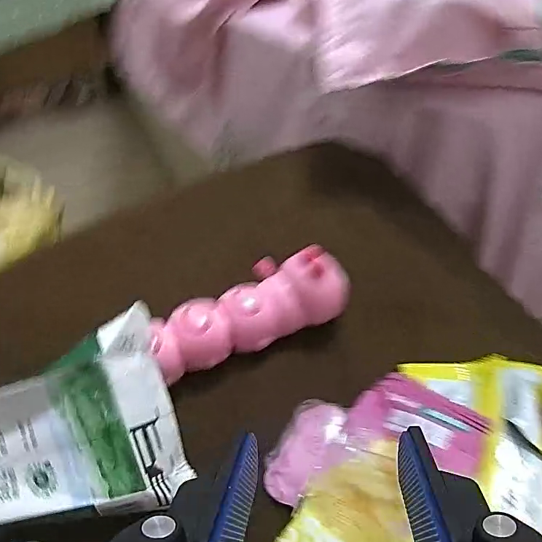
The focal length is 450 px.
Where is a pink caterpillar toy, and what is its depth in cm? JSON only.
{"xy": [307, 291], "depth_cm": 21.3}
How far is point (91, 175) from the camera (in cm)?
119.4
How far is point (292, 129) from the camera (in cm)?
43.6
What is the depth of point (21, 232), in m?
0.27
